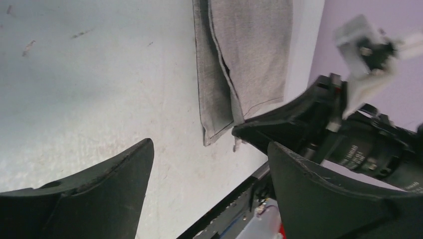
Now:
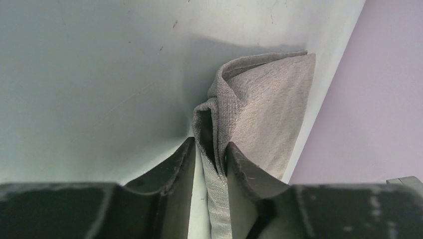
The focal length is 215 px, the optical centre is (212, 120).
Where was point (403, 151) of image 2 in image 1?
[399, 64]
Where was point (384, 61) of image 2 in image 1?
out of view
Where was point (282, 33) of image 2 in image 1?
out of view
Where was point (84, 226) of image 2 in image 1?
on the gripper
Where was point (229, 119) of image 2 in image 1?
out of view
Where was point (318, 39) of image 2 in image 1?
out of view
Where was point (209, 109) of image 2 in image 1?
out of view
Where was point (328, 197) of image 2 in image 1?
on the gripper
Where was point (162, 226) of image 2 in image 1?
on the gripper
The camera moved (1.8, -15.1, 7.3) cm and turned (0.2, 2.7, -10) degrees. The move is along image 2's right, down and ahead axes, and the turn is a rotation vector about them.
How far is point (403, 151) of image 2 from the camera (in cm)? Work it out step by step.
Same point in image 1: (399, 64)
Lens distortion: small
With the camera's turn undone = (399, 64) rotated by (-0.2, -2.7, 10) degrees = (388, 98)
Parallax in y = 98 − 151 = -53 px
Pixels from centre = 98 − 120 = -22 px
Depth = (focal length × move down − pixels from centre × move ahead) ÷ parallax = (215 × (-15.1) − (-22) × 7.3) ÷ (-53) = (-3246.5 − (-160.6)) ÷ (-53) = -3085.9 ÷ (-53) = 58.2 cm
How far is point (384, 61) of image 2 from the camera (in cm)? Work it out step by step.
Same point in image 1: out of view, so can't triangulate
Depth by eye ≈ 58.2 cm
